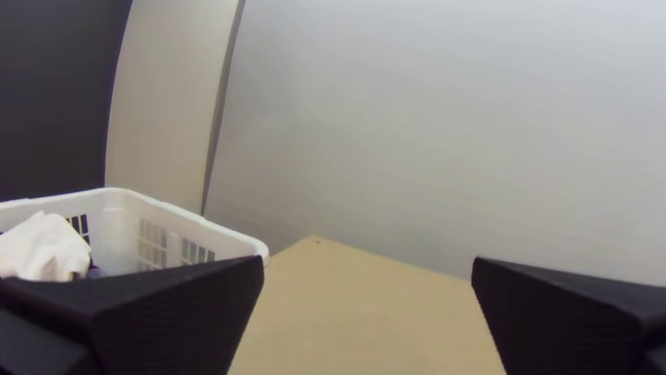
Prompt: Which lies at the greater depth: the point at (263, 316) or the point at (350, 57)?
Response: point at (350, 57)

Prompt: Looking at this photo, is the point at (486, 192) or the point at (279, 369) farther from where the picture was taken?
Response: point at (486, 192)

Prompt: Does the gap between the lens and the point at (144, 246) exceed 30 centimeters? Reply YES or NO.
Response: YES

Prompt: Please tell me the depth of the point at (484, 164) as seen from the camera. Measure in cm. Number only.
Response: 60.4

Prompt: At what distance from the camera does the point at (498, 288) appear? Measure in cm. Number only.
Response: 8.7

